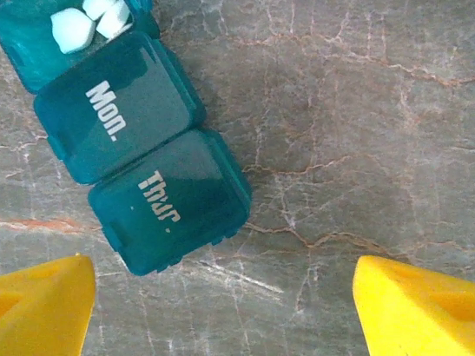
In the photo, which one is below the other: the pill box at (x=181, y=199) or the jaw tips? the jaw tips
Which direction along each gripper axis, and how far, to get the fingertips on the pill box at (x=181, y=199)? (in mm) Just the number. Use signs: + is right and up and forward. -11, +21, +5
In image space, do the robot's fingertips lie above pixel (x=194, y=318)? yes
